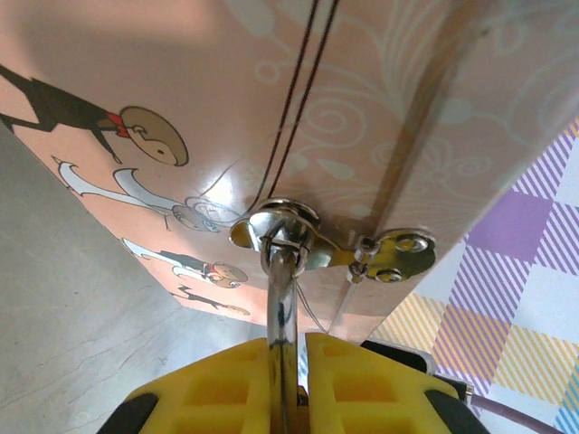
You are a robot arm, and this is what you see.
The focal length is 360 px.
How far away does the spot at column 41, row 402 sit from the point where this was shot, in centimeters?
12.5 cm.
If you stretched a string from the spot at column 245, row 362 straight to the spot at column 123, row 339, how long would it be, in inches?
4.7 in.
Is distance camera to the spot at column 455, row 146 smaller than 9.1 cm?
Yep.
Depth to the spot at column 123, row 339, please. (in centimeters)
16.8 cm.
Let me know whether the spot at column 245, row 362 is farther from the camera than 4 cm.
Yep.
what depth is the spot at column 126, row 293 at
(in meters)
0.158 m.
